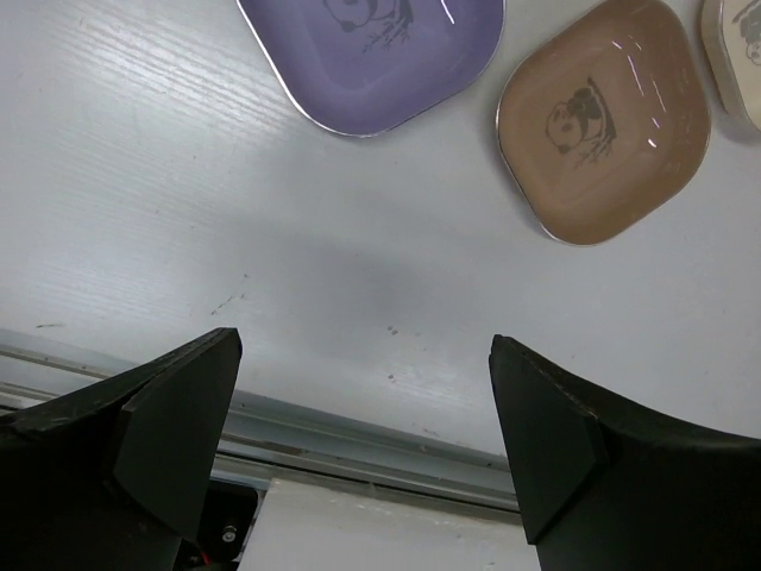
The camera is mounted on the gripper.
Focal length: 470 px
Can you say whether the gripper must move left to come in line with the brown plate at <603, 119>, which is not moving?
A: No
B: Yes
A: No

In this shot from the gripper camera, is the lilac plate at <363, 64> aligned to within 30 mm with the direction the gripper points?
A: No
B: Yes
B: Yes

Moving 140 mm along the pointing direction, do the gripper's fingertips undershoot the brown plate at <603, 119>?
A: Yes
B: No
A: Yes

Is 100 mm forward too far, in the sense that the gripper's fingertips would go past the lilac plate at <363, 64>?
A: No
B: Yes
A: No

